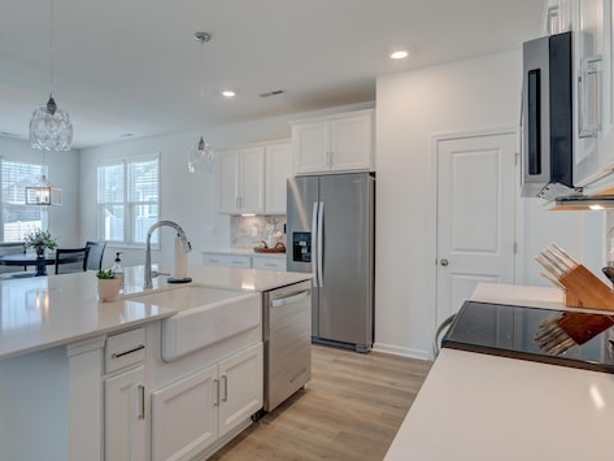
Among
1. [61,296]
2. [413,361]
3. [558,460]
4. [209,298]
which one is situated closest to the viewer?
[558,460]

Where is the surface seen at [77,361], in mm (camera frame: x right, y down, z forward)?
(-837, 477, 1355)

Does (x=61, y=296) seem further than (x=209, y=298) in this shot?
No

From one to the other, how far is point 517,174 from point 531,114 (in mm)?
2465

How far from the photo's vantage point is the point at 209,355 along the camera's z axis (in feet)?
6.64

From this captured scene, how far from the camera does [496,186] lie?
134 inches

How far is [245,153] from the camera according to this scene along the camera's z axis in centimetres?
509

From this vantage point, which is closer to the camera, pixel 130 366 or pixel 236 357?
pixel 130 366

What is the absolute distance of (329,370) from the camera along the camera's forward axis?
341 cm

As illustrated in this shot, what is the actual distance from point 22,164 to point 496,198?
279 inches

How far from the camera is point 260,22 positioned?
2.73 meters

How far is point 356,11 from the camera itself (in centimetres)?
262

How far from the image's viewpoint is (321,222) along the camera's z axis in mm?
4013

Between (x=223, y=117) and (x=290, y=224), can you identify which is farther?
(x=223, y=117)

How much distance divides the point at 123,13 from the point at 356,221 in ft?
8.36

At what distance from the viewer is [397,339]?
3.81 metres

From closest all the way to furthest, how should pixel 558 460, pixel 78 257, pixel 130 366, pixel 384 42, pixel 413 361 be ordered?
pixel 558 460
pixel 130 366
pixel 384 42
pixel 413 361
pixel 78 257

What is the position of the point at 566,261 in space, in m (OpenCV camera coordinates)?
(1.13, 0.14, 1.82)

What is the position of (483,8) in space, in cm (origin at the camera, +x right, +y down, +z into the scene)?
(115, -146, 267)

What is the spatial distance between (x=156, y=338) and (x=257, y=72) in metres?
2.76

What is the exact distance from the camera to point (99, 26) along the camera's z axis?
8.82 feet

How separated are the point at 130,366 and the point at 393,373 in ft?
7.91

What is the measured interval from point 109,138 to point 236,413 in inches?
223
